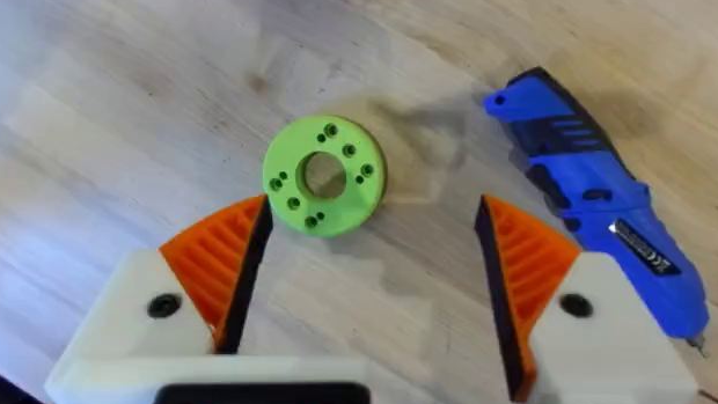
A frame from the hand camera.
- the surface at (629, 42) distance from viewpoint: 279 mm
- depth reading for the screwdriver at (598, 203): 258 mm
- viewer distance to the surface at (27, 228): 377 mm
